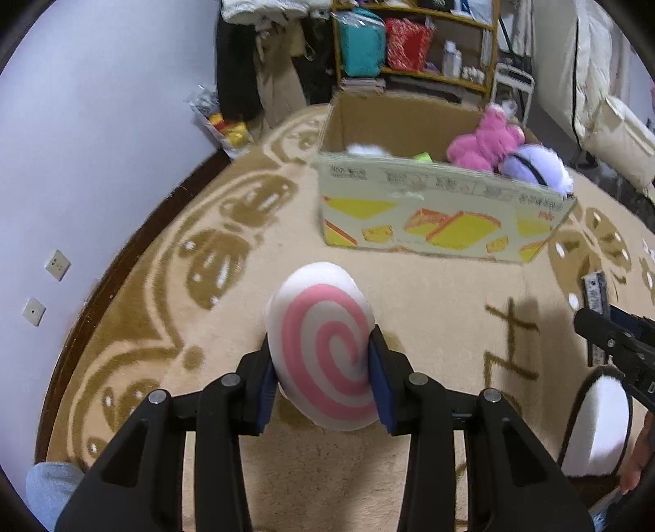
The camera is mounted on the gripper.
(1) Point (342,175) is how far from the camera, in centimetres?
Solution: 17.7 centimetres
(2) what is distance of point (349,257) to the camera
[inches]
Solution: 9.9 inches
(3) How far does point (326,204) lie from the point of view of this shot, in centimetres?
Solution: 20.7 centimetres
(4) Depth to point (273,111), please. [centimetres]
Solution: 98.9 centimetres
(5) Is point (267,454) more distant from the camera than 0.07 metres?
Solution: Yes
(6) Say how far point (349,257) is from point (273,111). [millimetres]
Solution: 1056 millimetres
